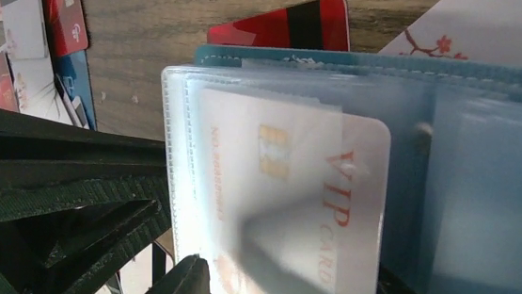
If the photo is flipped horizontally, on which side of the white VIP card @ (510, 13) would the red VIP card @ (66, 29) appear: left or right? right
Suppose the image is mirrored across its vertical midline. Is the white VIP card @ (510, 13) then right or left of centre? left
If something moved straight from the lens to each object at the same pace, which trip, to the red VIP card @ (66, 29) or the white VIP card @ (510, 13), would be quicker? the white VIP card
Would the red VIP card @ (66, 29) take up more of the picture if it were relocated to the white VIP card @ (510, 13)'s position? yes
